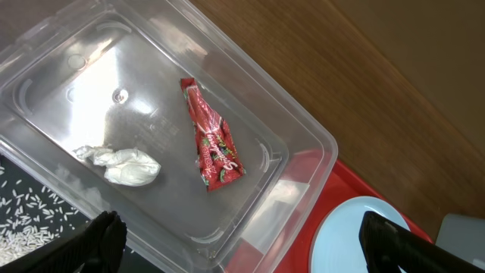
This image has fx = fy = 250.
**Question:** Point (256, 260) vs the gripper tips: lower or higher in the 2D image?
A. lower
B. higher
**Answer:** A

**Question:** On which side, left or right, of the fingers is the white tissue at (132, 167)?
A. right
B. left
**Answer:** B

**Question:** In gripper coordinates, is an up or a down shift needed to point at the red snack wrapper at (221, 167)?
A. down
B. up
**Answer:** A

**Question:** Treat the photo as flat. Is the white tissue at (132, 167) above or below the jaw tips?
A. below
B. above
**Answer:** B

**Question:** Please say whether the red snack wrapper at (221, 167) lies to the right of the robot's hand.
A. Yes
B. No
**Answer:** B

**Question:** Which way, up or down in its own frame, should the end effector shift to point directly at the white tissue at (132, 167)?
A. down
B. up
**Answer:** A

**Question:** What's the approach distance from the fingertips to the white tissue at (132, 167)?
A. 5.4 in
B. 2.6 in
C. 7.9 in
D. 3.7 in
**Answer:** A

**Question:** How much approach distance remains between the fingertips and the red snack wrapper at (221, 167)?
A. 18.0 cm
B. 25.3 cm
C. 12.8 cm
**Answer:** A

